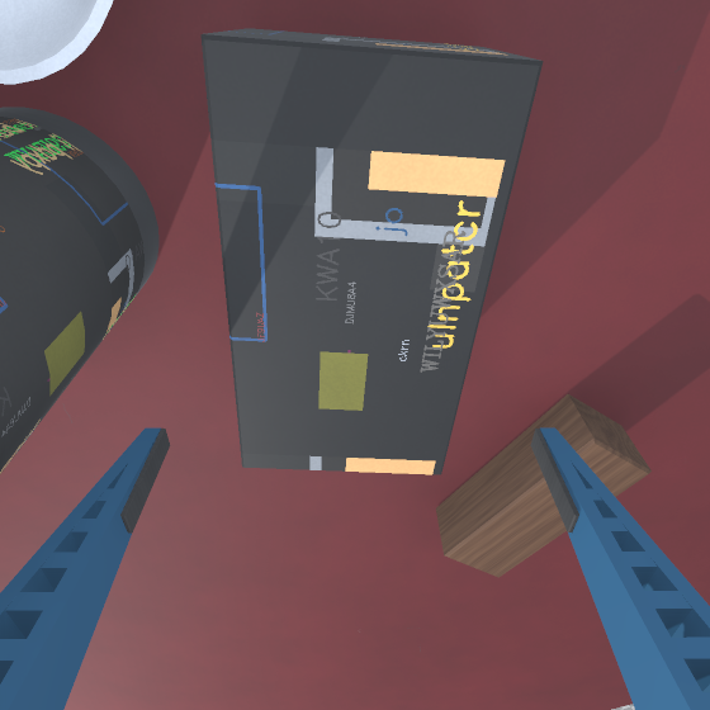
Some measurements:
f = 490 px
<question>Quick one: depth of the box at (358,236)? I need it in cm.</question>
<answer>From the viewpoint of this photo, the box at (358,236) is 11.3 centimetres away.</answer>
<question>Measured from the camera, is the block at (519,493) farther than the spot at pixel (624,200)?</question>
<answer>Yes</answer>
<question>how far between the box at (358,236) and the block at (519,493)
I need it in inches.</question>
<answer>The 3D distance between the box at (358,236) and the block at (519,493) comes to 5.7 inches.</answer>
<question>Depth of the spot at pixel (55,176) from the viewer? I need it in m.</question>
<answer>Relative to the camera, the spot at pixel (55,176) sits at a depth of 0.123 metres.</answer>
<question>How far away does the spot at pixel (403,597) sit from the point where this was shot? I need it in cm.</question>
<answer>From where the picture was taken, the spot at pixel (403,597) is about 30.4 centimetres away.</answer>
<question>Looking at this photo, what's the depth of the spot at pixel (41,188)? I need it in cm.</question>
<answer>The camera sees the spot at pixel (41,188) at a depth of 11.7 centimetres.</answer>
